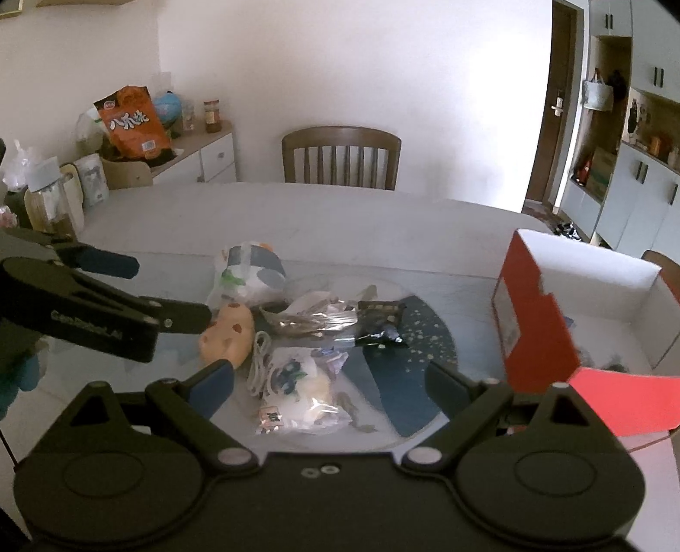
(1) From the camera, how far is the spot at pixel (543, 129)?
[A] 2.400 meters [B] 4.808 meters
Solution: A
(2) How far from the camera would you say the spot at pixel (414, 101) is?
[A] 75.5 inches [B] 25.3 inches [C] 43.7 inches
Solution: C
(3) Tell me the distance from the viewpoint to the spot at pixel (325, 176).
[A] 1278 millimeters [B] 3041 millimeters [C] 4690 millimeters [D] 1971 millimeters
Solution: A
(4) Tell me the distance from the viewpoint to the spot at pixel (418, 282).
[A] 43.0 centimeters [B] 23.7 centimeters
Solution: A
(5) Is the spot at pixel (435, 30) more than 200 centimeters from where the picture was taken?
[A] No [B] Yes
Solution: A
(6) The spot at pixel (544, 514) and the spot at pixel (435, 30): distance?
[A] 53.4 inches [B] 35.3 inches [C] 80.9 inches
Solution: A
